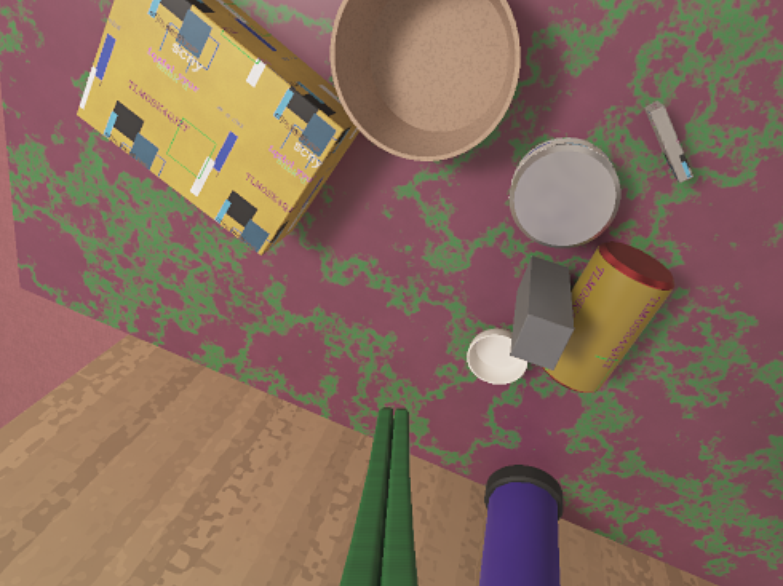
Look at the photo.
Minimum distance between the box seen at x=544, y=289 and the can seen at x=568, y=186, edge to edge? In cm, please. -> 2.4 cm
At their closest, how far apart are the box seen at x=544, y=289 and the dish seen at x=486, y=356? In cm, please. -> 3.8 cm
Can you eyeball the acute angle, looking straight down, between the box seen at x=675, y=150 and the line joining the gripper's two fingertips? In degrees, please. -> 58°
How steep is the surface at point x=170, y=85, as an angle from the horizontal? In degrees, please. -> 0°
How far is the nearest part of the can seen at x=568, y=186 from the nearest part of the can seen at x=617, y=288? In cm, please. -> 0.9 cm
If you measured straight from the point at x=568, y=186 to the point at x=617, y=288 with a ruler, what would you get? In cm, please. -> 8.8 cm
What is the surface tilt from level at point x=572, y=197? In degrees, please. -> 0°
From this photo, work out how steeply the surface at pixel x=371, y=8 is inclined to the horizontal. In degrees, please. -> 78°
